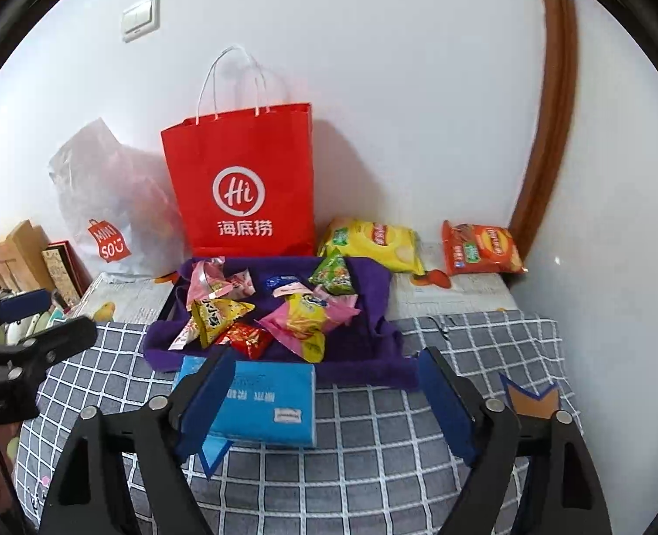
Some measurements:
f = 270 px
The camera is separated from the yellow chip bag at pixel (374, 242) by 18.7 in.
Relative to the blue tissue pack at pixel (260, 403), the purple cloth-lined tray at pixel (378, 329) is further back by 3.9 in.
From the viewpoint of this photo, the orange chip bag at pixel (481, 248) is 18.9 in away.
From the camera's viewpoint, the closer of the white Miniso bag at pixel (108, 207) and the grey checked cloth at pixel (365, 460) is the grey checked cloth.
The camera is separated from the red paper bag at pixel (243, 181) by 14.6 in.
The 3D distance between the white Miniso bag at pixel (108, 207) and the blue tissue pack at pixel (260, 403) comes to 15.2 in.
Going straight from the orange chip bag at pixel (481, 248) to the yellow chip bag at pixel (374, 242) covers 8.9 in.
